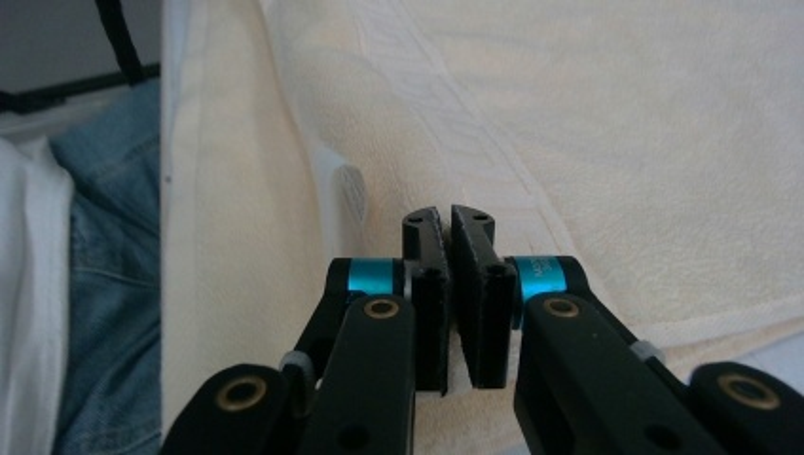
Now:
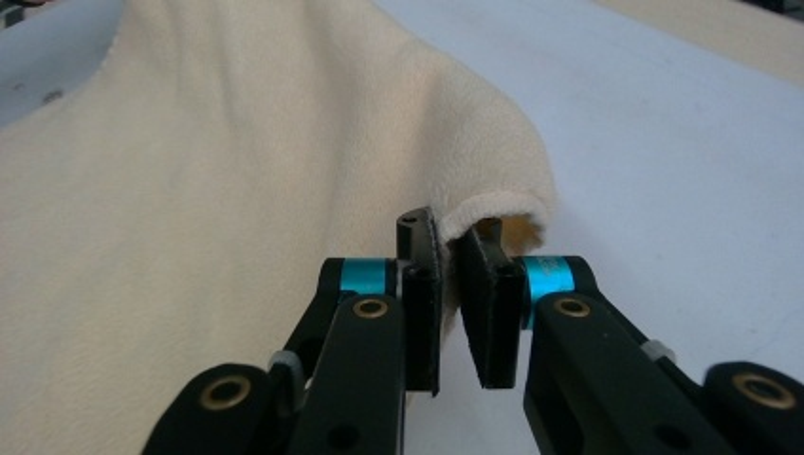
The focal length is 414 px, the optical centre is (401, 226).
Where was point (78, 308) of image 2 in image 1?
[461, 90]
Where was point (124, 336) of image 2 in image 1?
[520, 120]
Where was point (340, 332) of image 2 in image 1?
on the gripper
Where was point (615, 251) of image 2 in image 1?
out of view
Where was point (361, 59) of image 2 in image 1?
out of view
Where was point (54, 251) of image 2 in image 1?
[417, 43]
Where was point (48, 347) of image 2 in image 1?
[439, 112]
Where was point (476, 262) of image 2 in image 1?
on the gripper
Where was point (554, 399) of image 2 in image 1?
on the gripper
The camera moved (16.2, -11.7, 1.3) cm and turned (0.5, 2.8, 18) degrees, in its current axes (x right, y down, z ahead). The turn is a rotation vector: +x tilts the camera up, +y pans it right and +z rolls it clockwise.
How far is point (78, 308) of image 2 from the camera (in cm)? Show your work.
In image 1: (461, 90)
Lens distortion: small
Without the rotation = (461, 90) rotated by (-0.5, -2.8, -18) degrees = (397, 86)
Parallax in x = 397 - 78 = 319 px
Pixels from centre = 397 - 401 = -4 px
Depth = (focal length * move right - pixels from centre * move ahead) / parallax = (414 * 16.2 - (-4) * 1.3) / 319 = (6706.8 - (-5.2)) / 319 = 6712 / 319 = 21.0 cm
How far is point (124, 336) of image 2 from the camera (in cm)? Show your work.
In image 1: (520, 120)
Lens distortion: small
Without the rotation = (520, 120) rotated by (-0.5, -2.8, -18) degrees = (461, 97)
Parallax in x = 461 - 124 = 337 px
Pixels from centre = 461 - 401 = 60 px
Depth = (focal length * move right - pixels from centre * move ahead) / parallax = (414 * 16.2 - 60 * 1.3) / 337 = (6706.8 - 78) / 337 = 6628.8 / 337 = 19.7 cm
